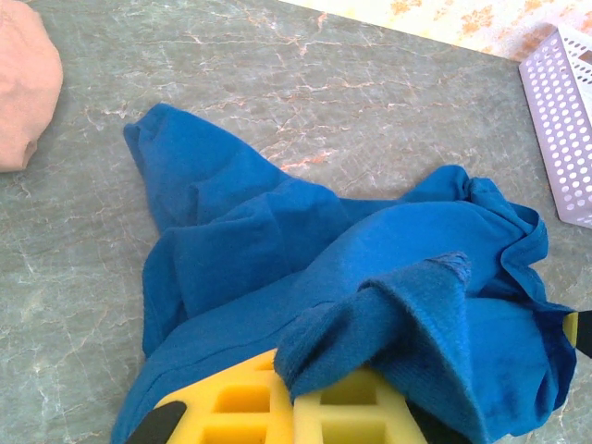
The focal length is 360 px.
I'd like the distance from the camera to the point at (127, 327). Round it.
=> roughly 11 inches
Measure the straight-line distance from the point at (72, 207) to the point at (545, 392). Round it.
=> roughly 19 inches
Give me the direct distance from the point at (474, 215) to the point at (221, 130). Round it.
=> roughly 11 inches
From this vantage point, how far off is the point at (545, 392)? Round it.
=> roughly 14 inches
Identify whichever of the point at (474, 215) and the point at (72, 207) lies farther from the camera.
=> the point at (474, 215)
Is the point at (117, 67) at less than 7 inches from the camera?
=> no
Could you estimate how far the point at (221, 130) is from the camera? Round it.
=> roughly 14 inches
